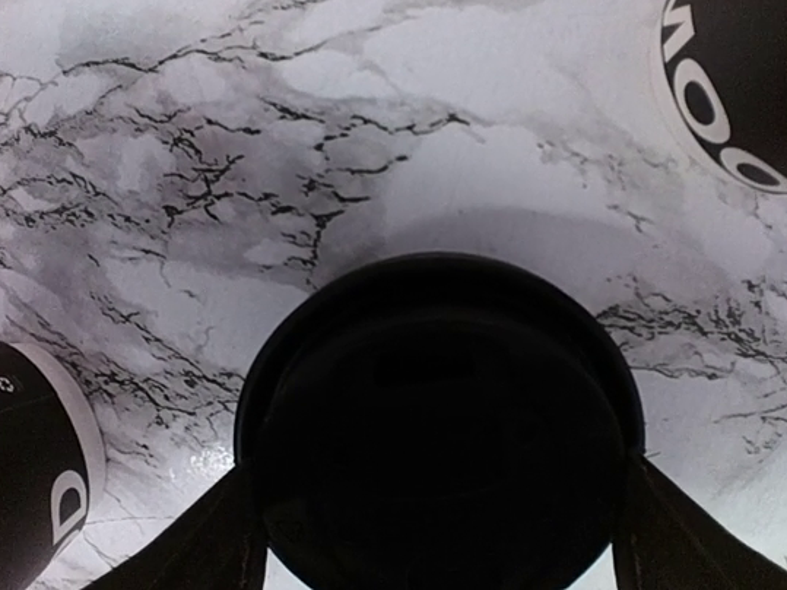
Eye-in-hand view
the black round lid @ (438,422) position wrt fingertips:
0.0 cm to the left, 2.0 cm up, 0.1 cm forward
